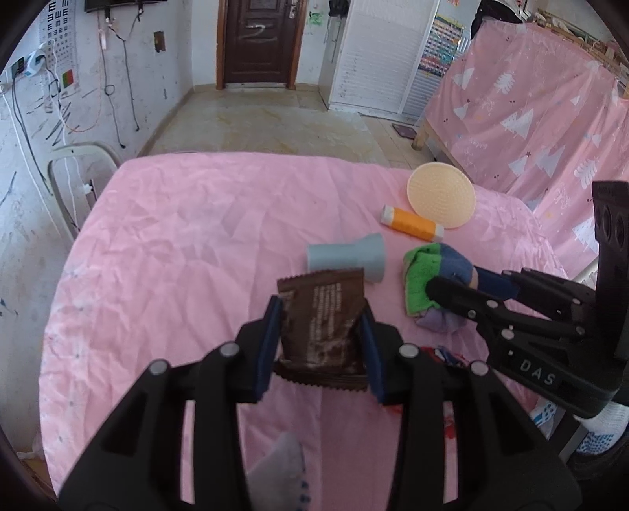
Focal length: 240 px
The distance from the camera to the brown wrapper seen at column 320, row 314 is 10 centimetres.
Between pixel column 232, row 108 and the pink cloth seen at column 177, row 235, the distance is 222 centimetres.
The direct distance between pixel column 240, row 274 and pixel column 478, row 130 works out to 171 centimetres.
